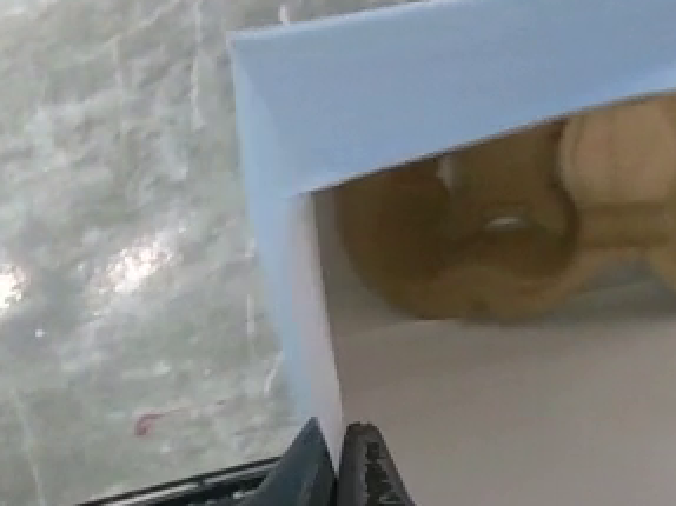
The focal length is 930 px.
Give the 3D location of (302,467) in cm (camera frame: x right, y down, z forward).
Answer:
(-0.4, 2.7, 11.6)

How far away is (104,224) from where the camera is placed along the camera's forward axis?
37.8 centimetres

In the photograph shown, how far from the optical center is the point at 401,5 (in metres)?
0.38

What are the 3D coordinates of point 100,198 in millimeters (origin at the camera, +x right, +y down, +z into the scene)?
(-94, -21, 376)

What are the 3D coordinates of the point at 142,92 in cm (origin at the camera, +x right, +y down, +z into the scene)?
(-7.6, -6.2, 36.9)

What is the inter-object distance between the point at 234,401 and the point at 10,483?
10.2 cm

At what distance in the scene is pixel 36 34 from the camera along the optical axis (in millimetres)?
357

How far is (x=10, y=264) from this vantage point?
376mm

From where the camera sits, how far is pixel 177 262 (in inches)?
15.23

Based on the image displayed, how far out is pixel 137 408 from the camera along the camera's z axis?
0.40 m

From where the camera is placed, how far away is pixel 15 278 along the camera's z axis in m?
0.38

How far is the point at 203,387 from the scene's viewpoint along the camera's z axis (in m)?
0.40

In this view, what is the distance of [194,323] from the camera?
1.295 ft
